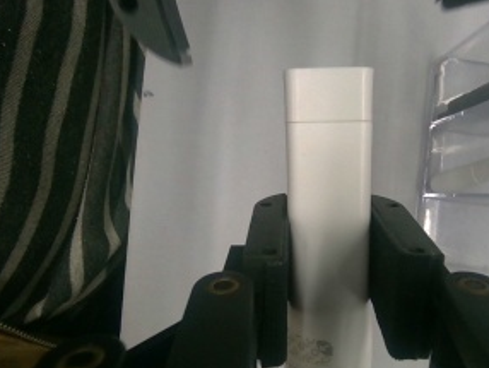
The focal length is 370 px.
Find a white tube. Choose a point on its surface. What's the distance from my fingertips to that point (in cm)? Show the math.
Where the fingertips would meet: pixel (314, 230), depth ≈ 11.2 cm
White tube: pixel (329, 91), depth ≈ 7.1 cm
Forward = object depth - fingertip depth = 7.1 - 11.2 = -4.1 cm
Right of the fingertips ≈ -0.1 cm
Down from the fingertips ≈ -2.9 cm
Straight-line distance = √(forward² + right² + down²) = √((-4.1)² + (-0.1)² + (-2.9)²) = 5.0 cm
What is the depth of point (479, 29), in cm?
19.9
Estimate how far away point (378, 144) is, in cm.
21.7
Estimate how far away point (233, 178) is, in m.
0.209
